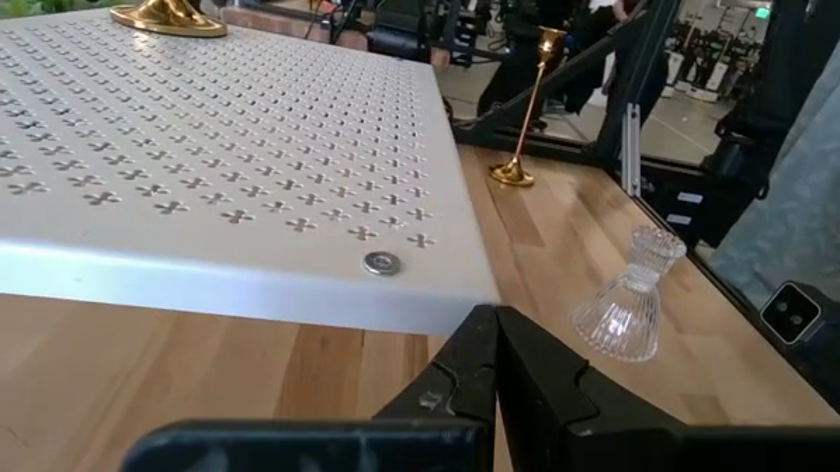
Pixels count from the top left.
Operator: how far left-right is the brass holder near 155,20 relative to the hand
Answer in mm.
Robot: left: 171 mm
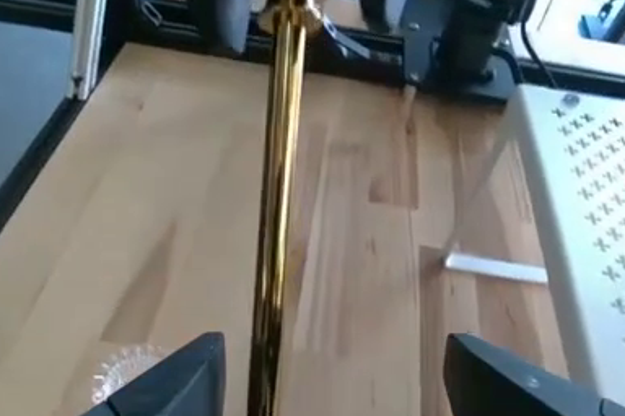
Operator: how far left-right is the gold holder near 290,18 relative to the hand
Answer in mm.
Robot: left: 11 mm
